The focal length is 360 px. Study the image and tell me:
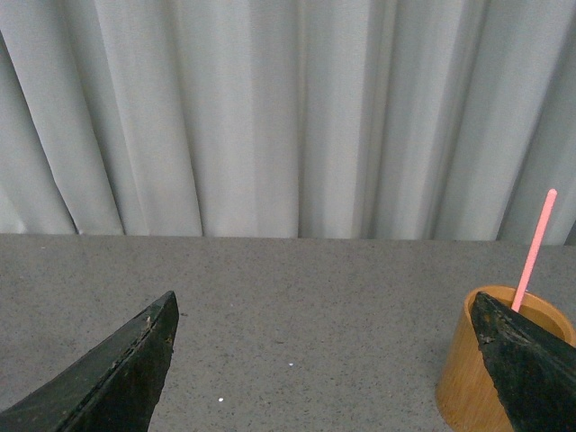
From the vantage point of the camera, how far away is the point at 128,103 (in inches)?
19.83

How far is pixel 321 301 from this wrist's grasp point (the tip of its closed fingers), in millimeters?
407

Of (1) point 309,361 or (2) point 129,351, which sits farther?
(1) point 309,361

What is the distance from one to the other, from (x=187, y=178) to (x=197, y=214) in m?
0.071

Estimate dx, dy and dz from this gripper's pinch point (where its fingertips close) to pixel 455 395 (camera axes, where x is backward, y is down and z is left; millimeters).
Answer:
(-235, 143, -150)

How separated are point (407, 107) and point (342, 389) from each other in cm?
41.0

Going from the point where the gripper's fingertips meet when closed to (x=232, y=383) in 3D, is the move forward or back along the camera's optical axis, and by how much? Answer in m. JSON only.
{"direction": "forward", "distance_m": 0.288}

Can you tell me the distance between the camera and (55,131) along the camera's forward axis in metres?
0.524

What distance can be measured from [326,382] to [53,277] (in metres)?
0.435

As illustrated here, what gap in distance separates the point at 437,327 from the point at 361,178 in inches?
9.97

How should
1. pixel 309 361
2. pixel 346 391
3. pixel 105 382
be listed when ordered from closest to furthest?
1. pixel 105 382
2. pixel 346 391
3. pixel 309 361

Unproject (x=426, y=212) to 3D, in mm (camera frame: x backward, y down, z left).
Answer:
(-614, -13, -237)

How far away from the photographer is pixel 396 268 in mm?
560

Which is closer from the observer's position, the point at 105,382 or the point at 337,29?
the point at 105,382

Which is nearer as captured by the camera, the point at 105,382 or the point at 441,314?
the point at 105,382

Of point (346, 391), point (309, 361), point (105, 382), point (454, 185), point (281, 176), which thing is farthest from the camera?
point (454, 185)

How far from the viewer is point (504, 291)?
1.084 ft

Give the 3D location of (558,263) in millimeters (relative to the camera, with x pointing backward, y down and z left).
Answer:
(-570, 69, -434)

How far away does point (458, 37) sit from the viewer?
0.469 meters

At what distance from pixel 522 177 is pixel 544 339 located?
65.1 centimetres

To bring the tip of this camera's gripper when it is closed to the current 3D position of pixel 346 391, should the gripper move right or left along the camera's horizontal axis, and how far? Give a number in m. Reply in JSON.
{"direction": "right", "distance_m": 0.055}

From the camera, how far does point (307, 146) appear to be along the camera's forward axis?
0.591 m

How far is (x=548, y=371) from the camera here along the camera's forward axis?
7.3 cm

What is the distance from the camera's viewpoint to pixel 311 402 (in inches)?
14.59

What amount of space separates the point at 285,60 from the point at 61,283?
46.0 cm

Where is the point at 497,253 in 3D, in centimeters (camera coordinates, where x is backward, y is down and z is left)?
(-59.2, 5.5, -34.7)

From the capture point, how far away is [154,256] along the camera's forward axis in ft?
1.919
